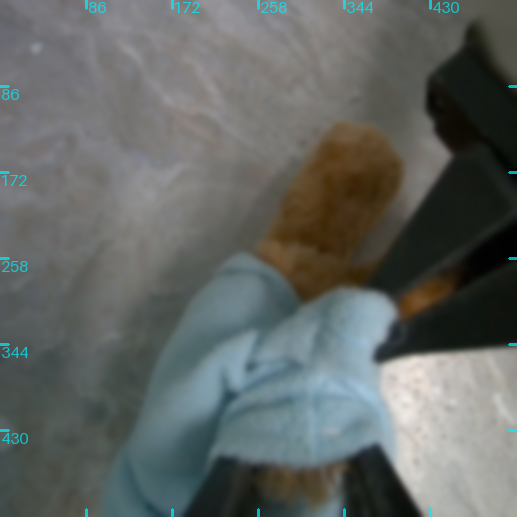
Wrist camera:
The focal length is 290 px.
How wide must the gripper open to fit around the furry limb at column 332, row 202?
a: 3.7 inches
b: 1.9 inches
b: 1.9 inches
